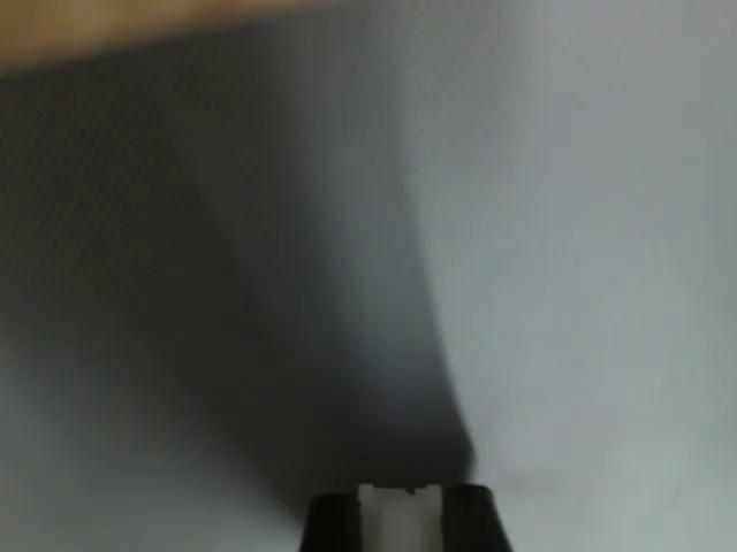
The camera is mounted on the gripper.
- the spot at <659, 98> → the white block seen at <399, 513> length: 2.6 inches
- the spot at <130, 455> observed depth: 4.2 inches
- relative depth the spot at <126, 475> wrt the spot at <4, 139>: 1.2 inches
- camera-to-white block seen at <399, 513> distance: 4.0 inches
- the spot at <84, 324> depth from viewpoint: 3.6 inches
- the spot at <551, 280> distance from the spot at <5, 342>: 2.8 inches
- distance between the spot at <84, 324> and the spot at <126, 475>: 1.2 inches
- depth to the spot at <5, 342>: 3.7 inches
